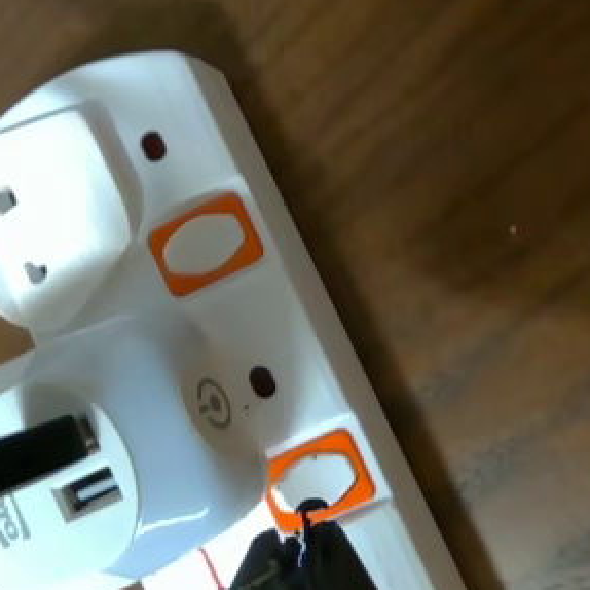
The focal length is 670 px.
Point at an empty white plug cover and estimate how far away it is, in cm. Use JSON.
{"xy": [48, 202], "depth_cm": 15.1}
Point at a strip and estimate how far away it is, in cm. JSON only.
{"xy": [223, 327], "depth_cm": 14.3}
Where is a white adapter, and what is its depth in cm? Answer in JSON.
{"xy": [103, 475], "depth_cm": 12.2}
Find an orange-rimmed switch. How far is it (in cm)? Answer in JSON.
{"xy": [317, 475], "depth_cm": 14.0}
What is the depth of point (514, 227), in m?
0.139
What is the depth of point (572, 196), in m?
0.133
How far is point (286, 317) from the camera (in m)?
0.141
